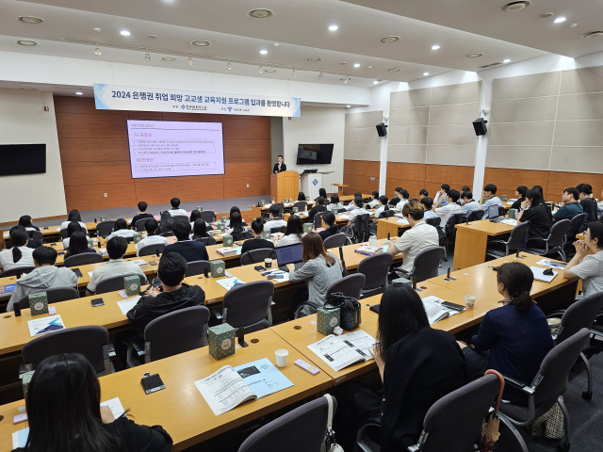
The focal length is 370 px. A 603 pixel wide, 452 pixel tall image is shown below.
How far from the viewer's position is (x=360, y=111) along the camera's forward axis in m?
13.9

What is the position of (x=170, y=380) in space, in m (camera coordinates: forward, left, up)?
(2.05, 0.74, -0.87)

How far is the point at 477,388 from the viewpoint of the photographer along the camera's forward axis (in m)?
1.63

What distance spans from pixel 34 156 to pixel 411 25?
377 inches

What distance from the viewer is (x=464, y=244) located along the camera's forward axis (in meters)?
6.09

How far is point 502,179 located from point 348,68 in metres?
5.09

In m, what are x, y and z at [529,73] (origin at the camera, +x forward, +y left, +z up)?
(8.88, -5.52, 3.69)

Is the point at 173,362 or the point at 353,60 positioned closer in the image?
the point at 173,362

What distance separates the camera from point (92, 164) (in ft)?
35.8

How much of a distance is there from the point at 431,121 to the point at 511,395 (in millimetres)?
10355

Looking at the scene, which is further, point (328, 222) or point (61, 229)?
point (61, 229)

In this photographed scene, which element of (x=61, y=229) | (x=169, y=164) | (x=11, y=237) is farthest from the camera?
(x=169, y=164)

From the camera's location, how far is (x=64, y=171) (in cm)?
1059

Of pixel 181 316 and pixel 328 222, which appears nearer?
pixel 181 316

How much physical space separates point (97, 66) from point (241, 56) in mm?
3443

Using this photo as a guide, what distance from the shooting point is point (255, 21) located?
577 centimetres

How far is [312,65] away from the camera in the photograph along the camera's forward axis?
9648mm

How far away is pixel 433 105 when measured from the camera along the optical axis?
36.7ft

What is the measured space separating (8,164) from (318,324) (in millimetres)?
10284

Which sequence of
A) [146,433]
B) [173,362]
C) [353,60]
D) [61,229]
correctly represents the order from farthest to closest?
[353,60] > [61,229] > [173,362] > [146,433]

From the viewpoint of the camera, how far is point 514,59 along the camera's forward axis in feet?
29.1

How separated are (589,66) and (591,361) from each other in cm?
726

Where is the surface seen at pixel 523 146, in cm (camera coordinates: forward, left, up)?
(916, -556, 199)
